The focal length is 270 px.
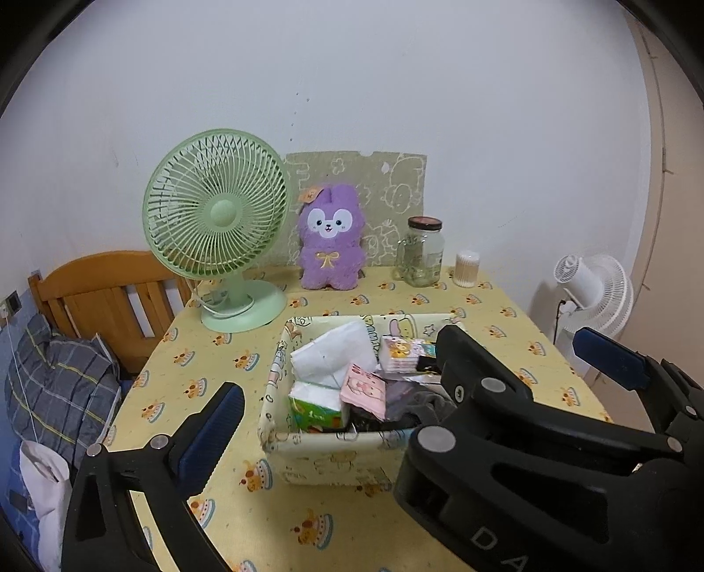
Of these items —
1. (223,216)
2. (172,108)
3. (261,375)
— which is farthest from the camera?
(172,108)

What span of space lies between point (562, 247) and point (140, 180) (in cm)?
125.0

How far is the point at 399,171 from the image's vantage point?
55.3 centimetres

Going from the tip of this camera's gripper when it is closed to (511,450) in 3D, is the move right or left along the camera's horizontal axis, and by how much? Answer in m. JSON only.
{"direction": "right", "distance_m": 0.035}

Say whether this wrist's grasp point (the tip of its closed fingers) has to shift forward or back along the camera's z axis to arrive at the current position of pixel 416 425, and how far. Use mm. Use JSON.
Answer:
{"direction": "forward", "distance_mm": 106}

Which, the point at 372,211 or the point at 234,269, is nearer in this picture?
the point at 234,269

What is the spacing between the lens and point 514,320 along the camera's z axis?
461 millimetres

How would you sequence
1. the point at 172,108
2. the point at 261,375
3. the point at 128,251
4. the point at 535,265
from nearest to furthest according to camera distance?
the point at 261,375, the point at 172,108, the point at 128,251, the point at 535,265

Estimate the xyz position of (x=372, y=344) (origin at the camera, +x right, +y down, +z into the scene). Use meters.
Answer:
(0.018, 0.041, 0.296)

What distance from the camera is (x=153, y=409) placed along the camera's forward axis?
0.276 metres

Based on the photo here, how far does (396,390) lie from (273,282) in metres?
0.417

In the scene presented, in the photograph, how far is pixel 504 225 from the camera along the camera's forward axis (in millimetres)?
636

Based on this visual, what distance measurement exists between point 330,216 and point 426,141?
288 millimetres

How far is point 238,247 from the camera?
13.63 inches

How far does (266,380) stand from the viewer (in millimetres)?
345

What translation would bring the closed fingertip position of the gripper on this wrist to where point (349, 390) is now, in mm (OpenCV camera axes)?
(-4, 33, 83)

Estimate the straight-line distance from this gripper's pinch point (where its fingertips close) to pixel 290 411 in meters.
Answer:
0.131

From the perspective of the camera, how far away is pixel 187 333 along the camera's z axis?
0.425 meters

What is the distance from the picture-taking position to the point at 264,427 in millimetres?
172

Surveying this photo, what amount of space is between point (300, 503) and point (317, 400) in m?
0.108

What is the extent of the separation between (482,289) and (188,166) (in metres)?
0.599

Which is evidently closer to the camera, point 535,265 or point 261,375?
point 261,375

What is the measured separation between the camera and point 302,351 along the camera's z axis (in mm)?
269

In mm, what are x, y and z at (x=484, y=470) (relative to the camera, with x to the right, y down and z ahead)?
(26, 33, 43)

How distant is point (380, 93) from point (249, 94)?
0.941 ft

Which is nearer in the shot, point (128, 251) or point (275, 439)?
point (275, 439)

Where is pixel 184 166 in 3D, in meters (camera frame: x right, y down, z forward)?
(-0.212, -0.175, 0.255)
